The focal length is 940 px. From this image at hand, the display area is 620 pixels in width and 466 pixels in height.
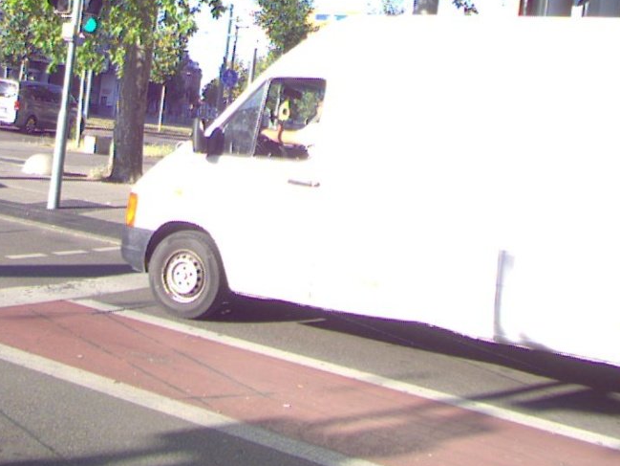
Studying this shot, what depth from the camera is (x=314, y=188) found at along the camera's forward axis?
23.2 feet

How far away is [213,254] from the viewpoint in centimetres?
744

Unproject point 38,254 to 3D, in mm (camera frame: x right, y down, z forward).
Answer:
(-2869, 226, 9758)

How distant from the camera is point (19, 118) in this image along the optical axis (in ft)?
105

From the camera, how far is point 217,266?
744 centimetres

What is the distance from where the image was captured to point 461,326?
6.73 metres

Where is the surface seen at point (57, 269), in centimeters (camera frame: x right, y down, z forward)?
(-245, 34, 897)

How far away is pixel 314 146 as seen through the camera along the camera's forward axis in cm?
739

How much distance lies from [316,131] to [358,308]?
1.34 m

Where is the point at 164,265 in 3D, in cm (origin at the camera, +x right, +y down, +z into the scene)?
(-130, 28, 835)

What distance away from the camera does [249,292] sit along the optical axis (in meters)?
7.38

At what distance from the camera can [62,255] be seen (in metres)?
9.93

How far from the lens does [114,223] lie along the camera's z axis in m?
12.4
